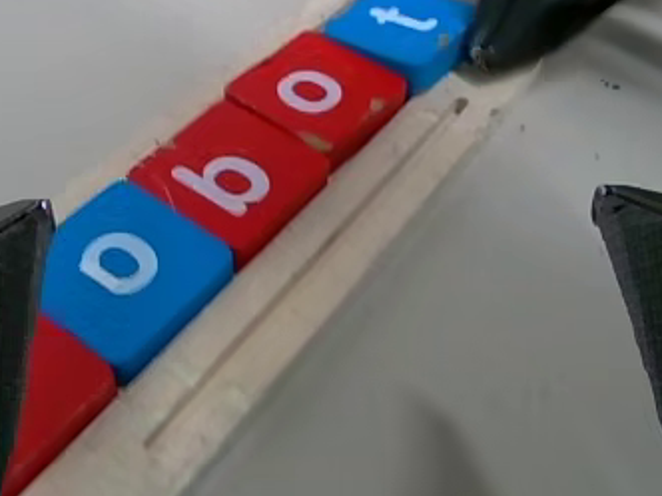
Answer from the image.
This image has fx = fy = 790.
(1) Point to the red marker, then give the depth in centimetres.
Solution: This photo doesn't show any red marker.
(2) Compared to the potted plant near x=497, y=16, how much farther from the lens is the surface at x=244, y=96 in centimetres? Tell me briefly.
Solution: The camera can't see the potted plant from here.
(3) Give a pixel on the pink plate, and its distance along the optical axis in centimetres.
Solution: The camera can't see the pink plate from here.
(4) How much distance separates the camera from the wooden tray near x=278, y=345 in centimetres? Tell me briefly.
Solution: About 13.8 centimetres.
